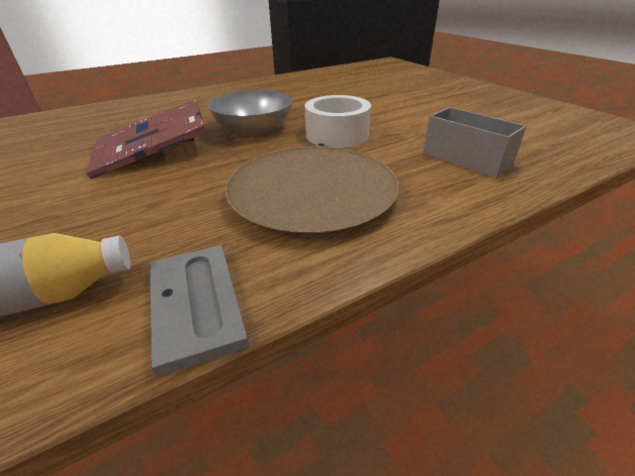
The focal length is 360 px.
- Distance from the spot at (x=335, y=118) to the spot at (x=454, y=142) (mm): 167 mm
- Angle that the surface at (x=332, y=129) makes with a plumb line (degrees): 0 deg
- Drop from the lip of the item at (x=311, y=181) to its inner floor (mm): 12 mm
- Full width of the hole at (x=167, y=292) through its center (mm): 9 mm
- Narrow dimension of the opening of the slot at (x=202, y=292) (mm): 21 mm
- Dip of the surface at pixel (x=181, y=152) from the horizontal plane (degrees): 90 deg
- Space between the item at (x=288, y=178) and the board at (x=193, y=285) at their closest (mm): 41 mm
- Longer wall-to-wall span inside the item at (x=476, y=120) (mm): 104 mm
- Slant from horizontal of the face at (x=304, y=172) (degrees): 0 deg
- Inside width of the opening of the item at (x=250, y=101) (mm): 131 mm
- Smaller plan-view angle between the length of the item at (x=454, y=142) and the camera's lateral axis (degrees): 46 deg
